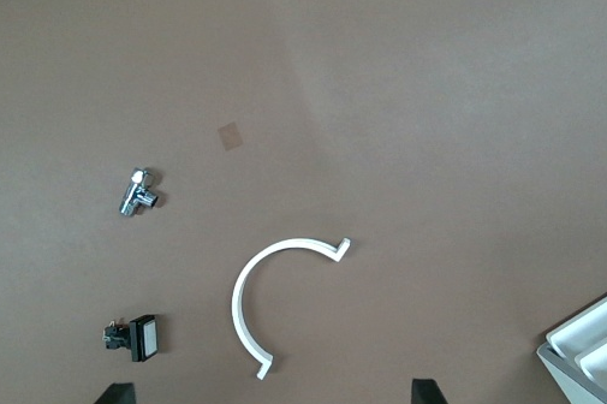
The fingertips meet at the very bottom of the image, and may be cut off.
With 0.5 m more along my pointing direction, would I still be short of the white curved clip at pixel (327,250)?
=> No
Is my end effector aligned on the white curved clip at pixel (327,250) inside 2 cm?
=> No
